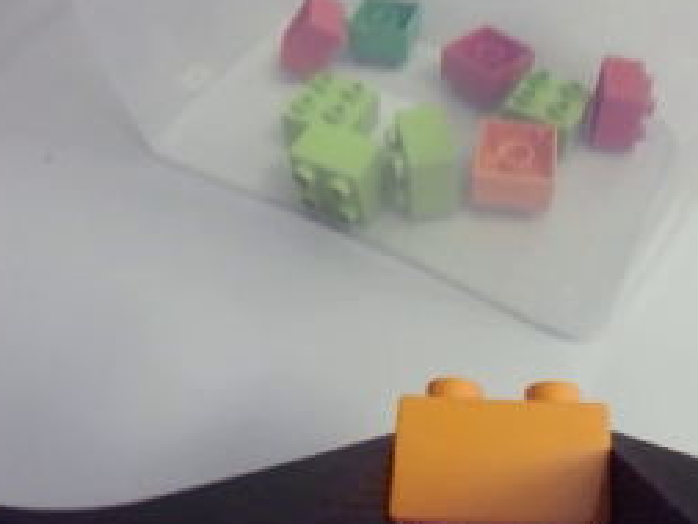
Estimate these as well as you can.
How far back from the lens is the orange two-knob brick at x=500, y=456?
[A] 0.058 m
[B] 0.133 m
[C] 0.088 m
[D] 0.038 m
C
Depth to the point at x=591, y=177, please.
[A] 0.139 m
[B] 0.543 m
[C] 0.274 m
A
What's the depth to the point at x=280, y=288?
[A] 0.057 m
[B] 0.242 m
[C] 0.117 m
B
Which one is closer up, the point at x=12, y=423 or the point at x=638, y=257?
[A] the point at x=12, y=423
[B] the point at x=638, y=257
B
